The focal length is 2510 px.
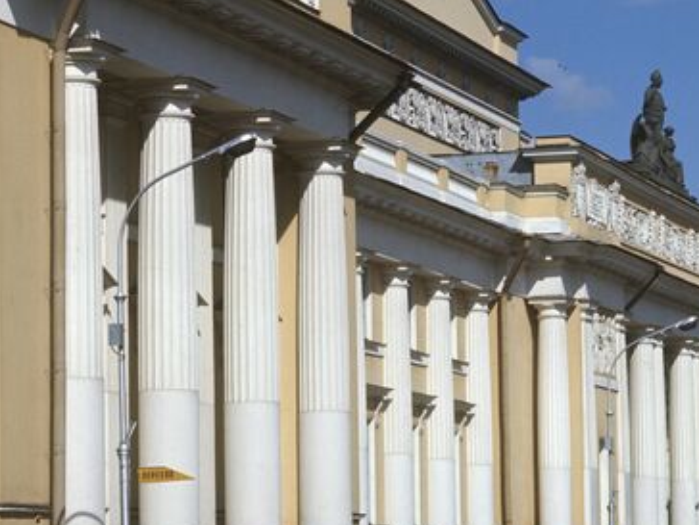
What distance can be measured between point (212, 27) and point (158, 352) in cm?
483

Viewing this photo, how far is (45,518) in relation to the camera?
3045 centimetres

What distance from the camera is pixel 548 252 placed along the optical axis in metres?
62.0

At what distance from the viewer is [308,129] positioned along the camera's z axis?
3940 cm

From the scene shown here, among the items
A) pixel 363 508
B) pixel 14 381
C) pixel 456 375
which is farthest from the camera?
pixel 456 375

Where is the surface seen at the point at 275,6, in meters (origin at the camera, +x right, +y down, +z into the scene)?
(-1.08, -3.74, 36.88)

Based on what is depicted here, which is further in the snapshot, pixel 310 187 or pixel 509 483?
pixel 509 483

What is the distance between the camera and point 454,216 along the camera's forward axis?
56867 mm

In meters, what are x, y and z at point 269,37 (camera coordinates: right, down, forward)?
(-1.18, -3.34, 37.38)

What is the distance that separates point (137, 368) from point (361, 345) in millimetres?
16020

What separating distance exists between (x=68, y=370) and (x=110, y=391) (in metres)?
3.78

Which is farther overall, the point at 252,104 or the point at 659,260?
the point at 659,260

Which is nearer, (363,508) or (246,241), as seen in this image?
(246,241)

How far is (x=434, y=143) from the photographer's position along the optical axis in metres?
67.2

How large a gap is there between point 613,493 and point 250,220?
23.0 meters

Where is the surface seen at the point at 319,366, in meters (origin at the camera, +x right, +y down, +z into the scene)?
(-0.47, 1.63, 39.58)

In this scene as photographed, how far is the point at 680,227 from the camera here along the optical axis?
244 ft

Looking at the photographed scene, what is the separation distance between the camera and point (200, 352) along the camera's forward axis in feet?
124

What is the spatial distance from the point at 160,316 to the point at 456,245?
24.1 meters

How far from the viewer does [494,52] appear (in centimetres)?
7286

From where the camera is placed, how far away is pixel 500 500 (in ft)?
198

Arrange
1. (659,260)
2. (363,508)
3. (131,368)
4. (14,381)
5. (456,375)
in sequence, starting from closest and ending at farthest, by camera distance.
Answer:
(14,381) < (131,368) < (363,508) < (456,375) < (659,260)

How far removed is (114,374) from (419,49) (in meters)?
32.8
